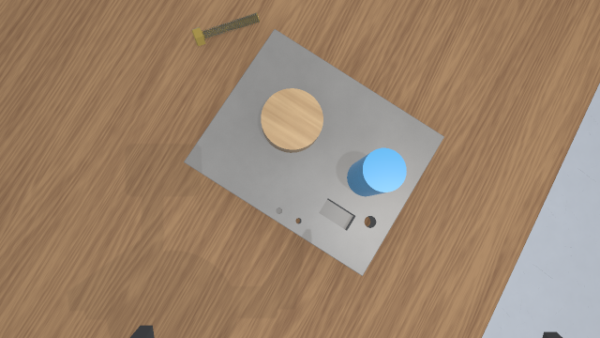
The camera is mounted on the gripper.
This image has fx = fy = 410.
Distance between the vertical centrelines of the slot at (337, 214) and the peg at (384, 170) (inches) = 1.7
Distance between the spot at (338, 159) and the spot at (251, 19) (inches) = 6.3
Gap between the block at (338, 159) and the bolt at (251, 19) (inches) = 0.8
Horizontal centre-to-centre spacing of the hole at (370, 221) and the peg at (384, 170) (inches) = 1.6
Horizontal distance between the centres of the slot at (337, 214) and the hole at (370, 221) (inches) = 1.2
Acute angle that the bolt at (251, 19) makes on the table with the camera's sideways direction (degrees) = 21
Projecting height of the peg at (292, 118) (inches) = 0.7
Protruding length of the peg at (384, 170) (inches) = 2.6
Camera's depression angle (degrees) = 82
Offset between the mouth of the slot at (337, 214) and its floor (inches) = 0.5
